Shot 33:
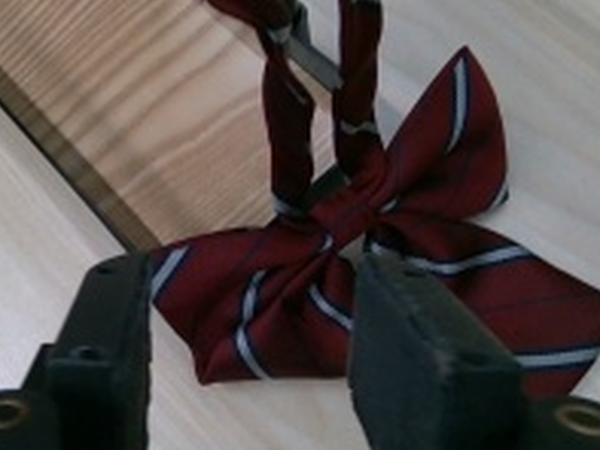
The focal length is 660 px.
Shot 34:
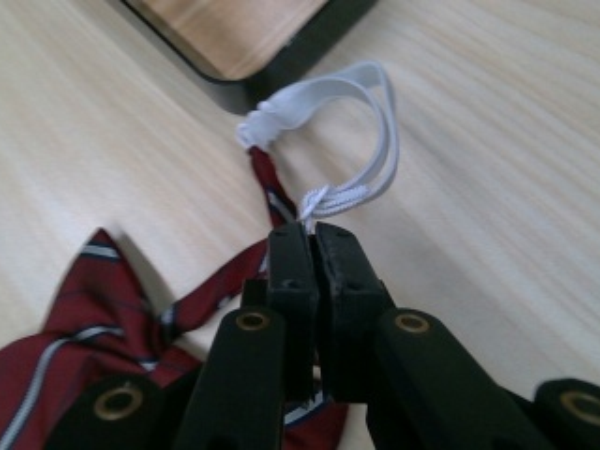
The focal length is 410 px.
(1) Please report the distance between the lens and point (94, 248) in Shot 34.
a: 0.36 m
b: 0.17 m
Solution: b
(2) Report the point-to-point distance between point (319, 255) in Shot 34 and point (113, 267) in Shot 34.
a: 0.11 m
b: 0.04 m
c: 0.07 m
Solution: a
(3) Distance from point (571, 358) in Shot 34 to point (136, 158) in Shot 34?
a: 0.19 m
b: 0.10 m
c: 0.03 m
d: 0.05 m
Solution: a
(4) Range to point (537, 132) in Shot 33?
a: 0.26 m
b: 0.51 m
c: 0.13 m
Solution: a
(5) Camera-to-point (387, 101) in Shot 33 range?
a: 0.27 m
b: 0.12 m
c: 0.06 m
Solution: a
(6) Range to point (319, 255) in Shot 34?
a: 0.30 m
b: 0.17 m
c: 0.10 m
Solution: c
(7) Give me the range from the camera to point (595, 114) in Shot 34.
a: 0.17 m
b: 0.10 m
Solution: a
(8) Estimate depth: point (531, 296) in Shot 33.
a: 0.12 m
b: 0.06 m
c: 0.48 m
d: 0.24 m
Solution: d
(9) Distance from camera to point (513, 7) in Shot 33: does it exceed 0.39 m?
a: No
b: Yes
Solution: a
